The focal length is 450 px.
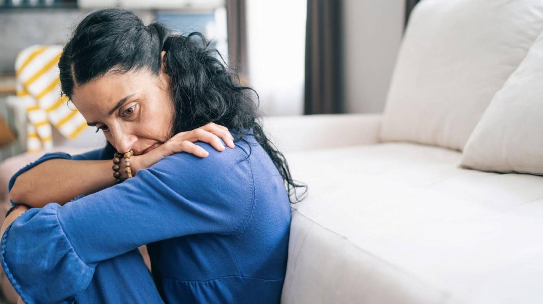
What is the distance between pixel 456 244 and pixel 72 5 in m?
4.14

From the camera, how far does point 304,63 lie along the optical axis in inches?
120

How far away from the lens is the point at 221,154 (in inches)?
29.0

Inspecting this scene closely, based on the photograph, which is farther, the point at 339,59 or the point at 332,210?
the point at 339,59

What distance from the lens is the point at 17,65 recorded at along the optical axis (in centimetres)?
218

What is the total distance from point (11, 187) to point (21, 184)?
0.16 feet

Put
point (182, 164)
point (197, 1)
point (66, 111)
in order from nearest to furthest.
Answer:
point (182, 164)
point (66, 111)
point (197, 1)

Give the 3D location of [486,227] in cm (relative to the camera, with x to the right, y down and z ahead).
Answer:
(32, 11, 67)

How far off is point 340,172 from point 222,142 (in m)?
0.48

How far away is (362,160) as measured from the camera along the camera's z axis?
1.34 m

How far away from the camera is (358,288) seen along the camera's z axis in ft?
2.12

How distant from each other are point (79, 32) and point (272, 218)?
0.49 metres

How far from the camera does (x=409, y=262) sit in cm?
61

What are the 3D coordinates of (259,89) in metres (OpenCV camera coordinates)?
(-0.09, -0.47, 3.38)

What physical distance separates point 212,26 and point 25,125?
2289 mm

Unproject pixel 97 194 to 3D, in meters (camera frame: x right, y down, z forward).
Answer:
(-0.27, 0.07, 0.70)

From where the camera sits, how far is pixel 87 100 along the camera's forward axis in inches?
32.6

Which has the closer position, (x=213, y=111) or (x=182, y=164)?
(x=182, y=164)

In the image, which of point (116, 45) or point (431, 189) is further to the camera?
point (431, 189)

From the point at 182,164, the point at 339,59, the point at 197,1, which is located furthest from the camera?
the point at 197,1

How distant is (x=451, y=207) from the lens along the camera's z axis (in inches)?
31.3

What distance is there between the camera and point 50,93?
2.19m

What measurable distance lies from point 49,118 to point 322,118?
1.32m
